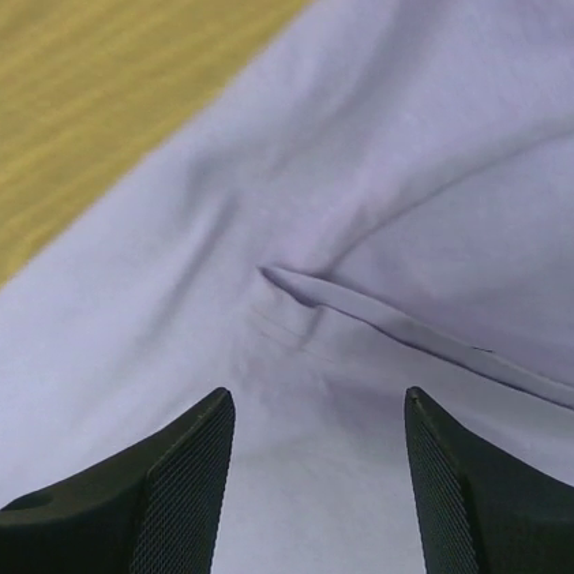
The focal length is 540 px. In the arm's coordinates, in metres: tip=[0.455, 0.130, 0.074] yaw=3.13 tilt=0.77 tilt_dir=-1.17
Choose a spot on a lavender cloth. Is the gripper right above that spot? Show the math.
Lavender cloth: pixel (430, 183)
Spot straight below the gripper: (375, 357)
Offset right in the image ≈ 0.019 m
Offset up in the image ≈ 0.062 m
Image right, in the arm's axes = (cos(yaw), sin(yaw)) = (cos(3.13), sin(3.13)) = (-1.000, 0.012)
Image up, in the arm's axes = (-sin(yaw), cos(yaw)) = (-0.012, -1.000)
Move = offset right × image right + offset up × image up = 0.019 × (-1.000, 0.012) + 0.062 × (-0.012, -1.000) = (-0.020, -0.062) m
New position = tip + move = (0.455, 0.130) + (-0.020, -0.062) = (0.435, 0.068) m
Distance to move = √((-0.020)² + (-0.062)²) = 0.065 m
Lined up (within 0.02 m)? 0.065 ≥ 0.02, so no
